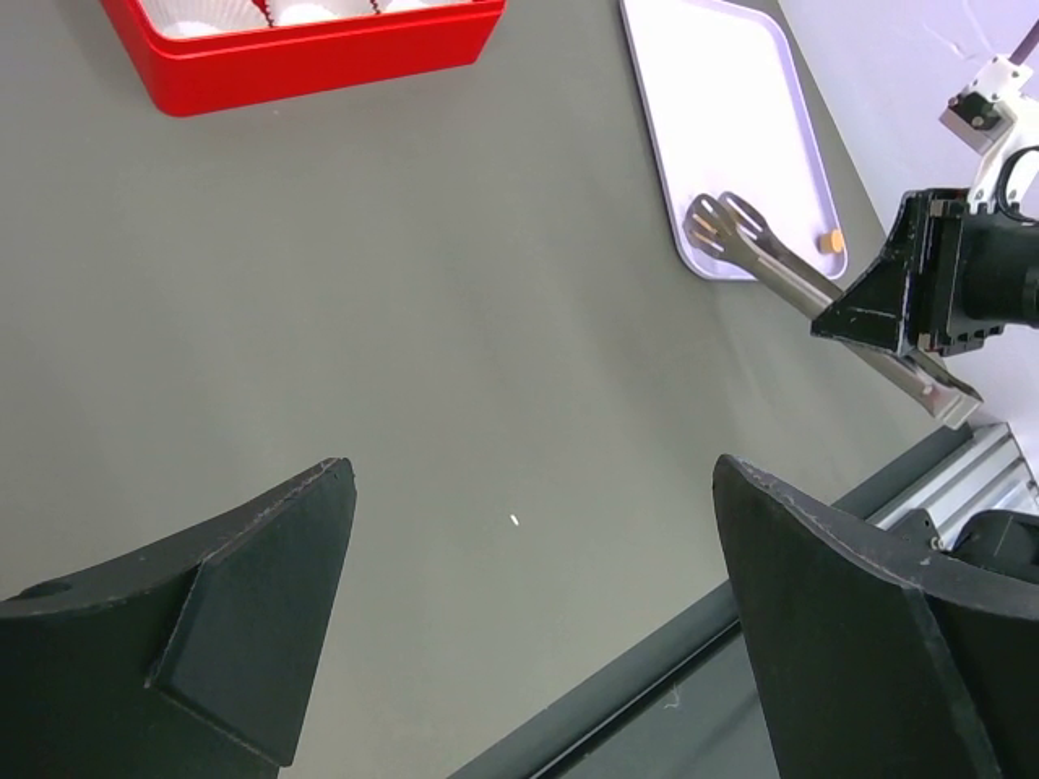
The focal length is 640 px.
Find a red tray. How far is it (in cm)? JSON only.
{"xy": [257, 65], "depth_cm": 38.3}
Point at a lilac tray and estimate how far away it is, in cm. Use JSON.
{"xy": [723, 98], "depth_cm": 63.2}
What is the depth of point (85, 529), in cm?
32.3
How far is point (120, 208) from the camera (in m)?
0.366
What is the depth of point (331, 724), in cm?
35.4
